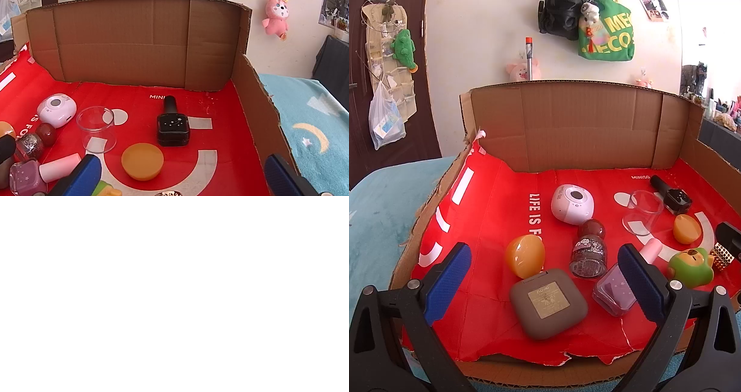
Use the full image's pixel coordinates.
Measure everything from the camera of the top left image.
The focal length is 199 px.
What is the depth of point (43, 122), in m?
0.180
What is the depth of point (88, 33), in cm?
26.2
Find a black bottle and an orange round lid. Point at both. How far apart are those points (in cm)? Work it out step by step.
Black bottle: pixel (173, 125), depth ≈ 20.7 cm
Orange round lid: pixel (143, 162), depth ≈ 16.5 cm
Offset in the image plane ≈ 3.7 cm
Depth offset = 20.7 − 16.5 = 4.2 cm
Distance = √(offset in the image plane² + depth offset²) = √(3.7² + 4.2²) = 5.6 cm
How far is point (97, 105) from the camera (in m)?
0.253
